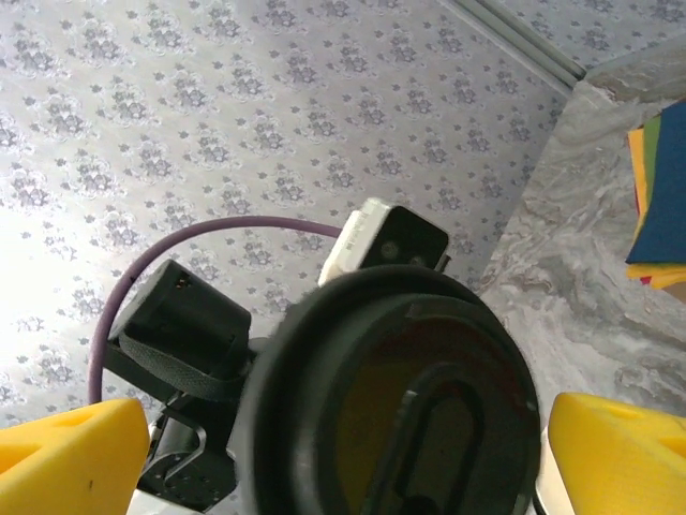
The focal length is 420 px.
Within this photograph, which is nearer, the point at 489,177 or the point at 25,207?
the point at 25,207

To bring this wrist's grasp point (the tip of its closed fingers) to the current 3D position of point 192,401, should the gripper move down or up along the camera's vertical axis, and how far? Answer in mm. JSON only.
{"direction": "down", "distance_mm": 53}

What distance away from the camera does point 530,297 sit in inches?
23.44

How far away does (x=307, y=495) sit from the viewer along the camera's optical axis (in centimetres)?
8.6

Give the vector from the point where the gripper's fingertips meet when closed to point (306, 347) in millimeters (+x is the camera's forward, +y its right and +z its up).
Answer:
(6, -10, 14)

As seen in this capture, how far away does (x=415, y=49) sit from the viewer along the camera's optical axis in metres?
0.693

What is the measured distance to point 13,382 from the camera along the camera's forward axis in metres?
0.621

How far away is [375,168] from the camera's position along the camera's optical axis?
704 mm

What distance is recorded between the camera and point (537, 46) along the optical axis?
0.722 m

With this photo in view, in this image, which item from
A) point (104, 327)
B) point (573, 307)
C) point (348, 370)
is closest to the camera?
point (348, 370)

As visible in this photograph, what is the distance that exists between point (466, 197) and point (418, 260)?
592 mm

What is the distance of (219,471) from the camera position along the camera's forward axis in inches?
10.03

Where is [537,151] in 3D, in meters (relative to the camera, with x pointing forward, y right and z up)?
(0.778, 0.361, 0.198)

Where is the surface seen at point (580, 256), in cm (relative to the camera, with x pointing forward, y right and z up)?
(54.6, 31.0, 0.1)

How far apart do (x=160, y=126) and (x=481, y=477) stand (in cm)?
65.3

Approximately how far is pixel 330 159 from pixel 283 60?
16.7 centimetres

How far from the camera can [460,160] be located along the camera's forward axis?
739mm

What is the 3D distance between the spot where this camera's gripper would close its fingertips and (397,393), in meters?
0.012

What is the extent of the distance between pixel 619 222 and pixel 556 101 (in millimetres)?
359

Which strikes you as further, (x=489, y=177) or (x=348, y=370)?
(x=489, y=177)

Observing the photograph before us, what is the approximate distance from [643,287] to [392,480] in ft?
1.568

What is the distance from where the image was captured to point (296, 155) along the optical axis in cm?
67.1

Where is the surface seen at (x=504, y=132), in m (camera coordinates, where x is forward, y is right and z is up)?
(0.753, 0.289, 0.227)

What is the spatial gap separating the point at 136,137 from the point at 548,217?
63.0 centimetres

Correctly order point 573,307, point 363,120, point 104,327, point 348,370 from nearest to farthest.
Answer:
point 348,370, point 104,327, point 573,307, point 363,120

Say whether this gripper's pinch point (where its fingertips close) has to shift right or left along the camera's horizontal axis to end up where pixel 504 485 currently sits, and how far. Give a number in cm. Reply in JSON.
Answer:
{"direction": "right", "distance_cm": 4.0}
